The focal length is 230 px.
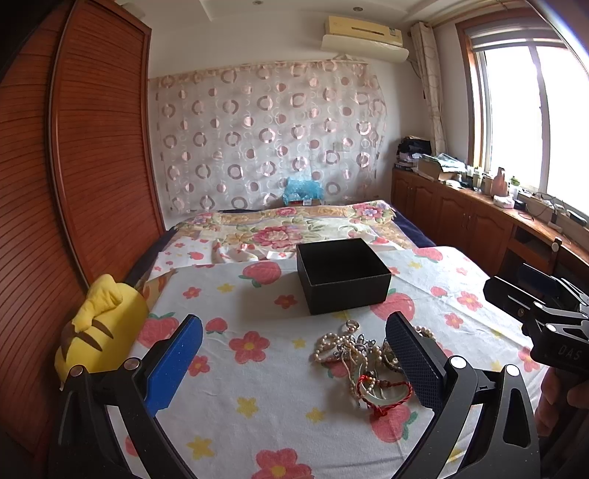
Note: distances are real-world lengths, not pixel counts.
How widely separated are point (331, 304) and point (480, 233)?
1.428 m

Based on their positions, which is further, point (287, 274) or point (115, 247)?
point (115, 247)

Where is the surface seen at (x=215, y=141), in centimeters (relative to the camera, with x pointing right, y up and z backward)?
(-74.6, 93.4, -191.7)

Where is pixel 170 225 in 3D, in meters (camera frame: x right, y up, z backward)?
(-1.326, 0.158, -2.184)

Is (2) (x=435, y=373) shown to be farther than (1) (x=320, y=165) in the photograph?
No

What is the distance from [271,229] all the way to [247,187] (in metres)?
0.977

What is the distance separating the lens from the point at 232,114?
1837mm

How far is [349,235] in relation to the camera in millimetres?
1213

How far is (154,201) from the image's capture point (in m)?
1.176

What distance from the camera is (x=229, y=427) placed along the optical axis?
0.170 metres

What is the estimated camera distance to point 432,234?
167.1 centimetres

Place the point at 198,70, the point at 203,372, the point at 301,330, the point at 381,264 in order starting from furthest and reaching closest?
the point at 198,70
the point at 381,264
the point at 301,330
the point at 203,372

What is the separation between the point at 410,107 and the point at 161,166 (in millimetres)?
2661

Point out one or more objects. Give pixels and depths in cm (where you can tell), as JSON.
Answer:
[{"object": "yellow plush toy", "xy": [99, 329]}, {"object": "wooden wardrobe", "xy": [73, 184]}, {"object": "floral quilt", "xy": [295, 229], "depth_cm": 132.5}]

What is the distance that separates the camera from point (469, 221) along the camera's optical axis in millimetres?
1229

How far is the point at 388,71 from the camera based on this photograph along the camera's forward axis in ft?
5.740

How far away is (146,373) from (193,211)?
2.350 m

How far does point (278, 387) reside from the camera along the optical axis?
0.722ft
